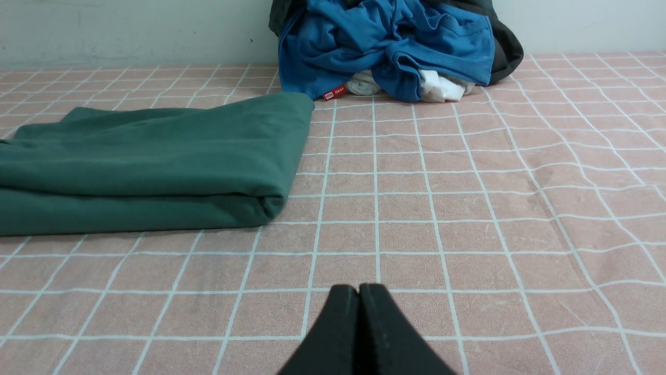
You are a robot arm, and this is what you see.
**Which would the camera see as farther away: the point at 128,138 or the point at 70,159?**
The point at 128,138

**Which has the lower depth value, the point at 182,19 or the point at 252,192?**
The point at 252,192

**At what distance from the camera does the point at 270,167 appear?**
Approx. 16.1 in

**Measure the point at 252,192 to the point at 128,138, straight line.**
Approx. 7.3 in

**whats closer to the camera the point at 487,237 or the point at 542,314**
The point at 542,314

